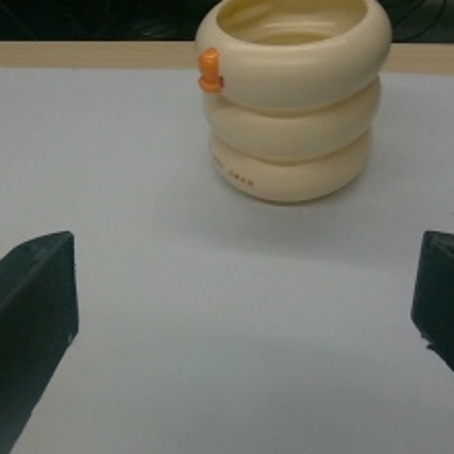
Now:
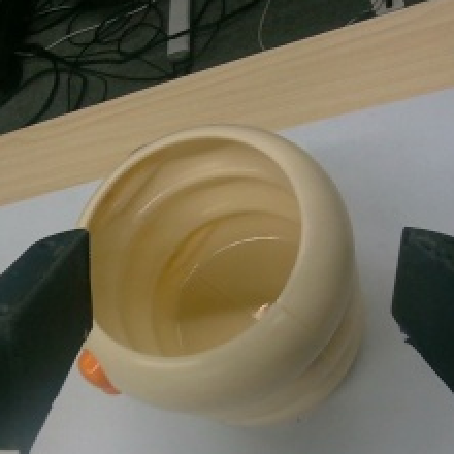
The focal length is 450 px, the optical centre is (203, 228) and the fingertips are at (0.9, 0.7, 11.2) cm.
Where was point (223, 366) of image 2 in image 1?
[301, 55]
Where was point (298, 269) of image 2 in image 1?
[360, 27]
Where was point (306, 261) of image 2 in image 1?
[367, 26]
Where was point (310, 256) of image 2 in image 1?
[370, 26]
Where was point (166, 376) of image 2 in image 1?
[254, 57]
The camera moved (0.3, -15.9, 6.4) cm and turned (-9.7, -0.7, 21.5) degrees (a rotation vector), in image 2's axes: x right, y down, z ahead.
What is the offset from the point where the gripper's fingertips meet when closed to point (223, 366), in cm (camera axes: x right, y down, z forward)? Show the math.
Match in image 1: (301, 55)
Lens distortion: small
Corrected for the turn = (301, 55) rotated by (9.7, 0.7, -21.5) degrees = (224, -67)
Parallax in y = -67 - 366 = -433 px
Pixels from centre = -67 - 228 = -295 px
Depth = (focal length * move down - pixels from centre * move ahead) / parallax = (450 * (-15.9) - (-295) * 6.4) / (-433) = (-7155 - (-1888)) / (-433) = -5267 / (-433) = 12.2 cm
Right of the camera = (x - centre x) * depth / focal length = (223 - 203) * 12.2 / 450 = 0.5 cm
Down from the camera = (y - centre y) * depth / focal length = (366 - 228) * 12.2 / 450 = 3.7 cm
From the fingertips = (right, down, depth) - fingertips = (0.5, 3.7, 12.2) - (0.9, 0.7, 11.2) = (-0.4, 3.0, 1.0) cm
Between the fingers? no
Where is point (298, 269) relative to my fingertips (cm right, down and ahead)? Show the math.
Match in image 1: (360, 27)
Lens distortion: small
Corrected for the turn = (360, 27) rotated by (9.7, 0.7, -21.5) degrees = (274, -124)
Parallax in y = -124 - 269 = -393 px
Pixels from centre = -124 - 228 = -352 px
Depth = (focal length * move down - pixels from centre * move ahead) / parallax = (450 * (-15.9) - (-352) * 6.4) / (-393) = (-7155 - (-2252.8)) / (-393) = -4902.2 / (-393) = 12.5 cm
Right of the camera = (x - centre x) * depth / focal length = (298 - 203) * 12.5 / 450 = 2.6 cm
Down from the camera = (y - centre y) * depth / focal length = (269 - 228) * 12.5 / 450 = 1.1 cm
From the fingertips = (right, down, depth) - fingertips = (2.6, 1.1, 12.5) - (0.9, 0.7, 11.2) = (1.7, 0.4, 1.3) cm
Between the fingers? maybe
